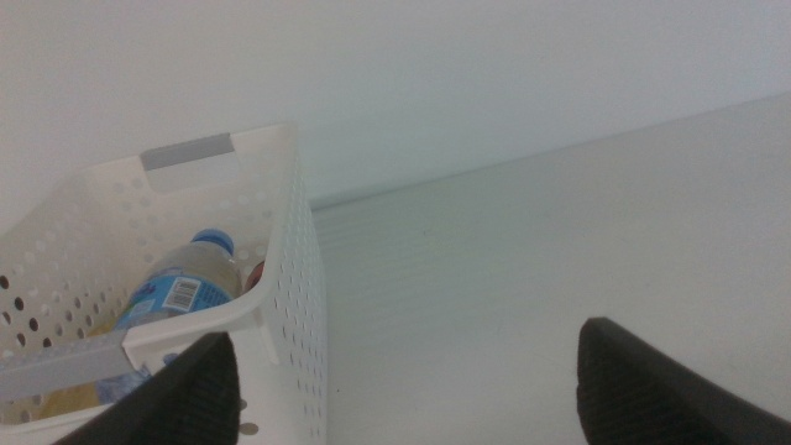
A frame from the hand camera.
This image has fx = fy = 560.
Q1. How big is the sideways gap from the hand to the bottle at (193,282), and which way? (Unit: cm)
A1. Left 13.1 cm.

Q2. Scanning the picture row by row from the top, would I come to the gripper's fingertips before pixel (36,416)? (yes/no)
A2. Yes.

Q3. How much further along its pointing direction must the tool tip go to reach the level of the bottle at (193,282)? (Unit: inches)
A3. 8.5 in.

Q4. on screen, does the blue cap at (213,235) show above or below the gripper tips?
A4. Above.

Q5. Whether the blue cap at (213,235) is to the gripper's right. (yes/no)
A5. No.

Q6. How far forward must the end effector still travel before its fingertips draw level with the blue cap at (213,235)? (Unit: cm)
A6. 32.9 cm.

